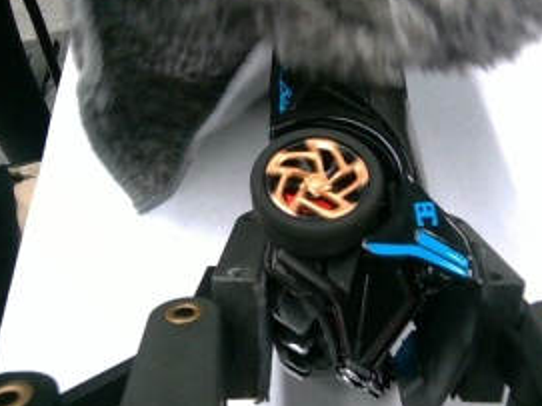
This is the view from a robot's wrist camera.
**Next: point column 205, row 323 or point column 521, row 185, which is closer to the camera?**
Point column 205, row 323

**Next: point column 317, row 175 or point column 163, row 251, which is closer to the camera?**
Point column 317, row 175

**Next: point column 127, row 89 or point column 169, row 251, which is closer to the camera?**
Point column 127, row 89

**Estimate depth: point column 121, row 139. I need it in cm. Round it.**
13 centimeters

**What's the distance between point column 169, row 251 and point column 205, row 323 (cm)? Round it.**
8 centimeters

**How far are point column 317, row 175 and point column 163, row 251 from each other (cm)? Round it.**
8 centimeters

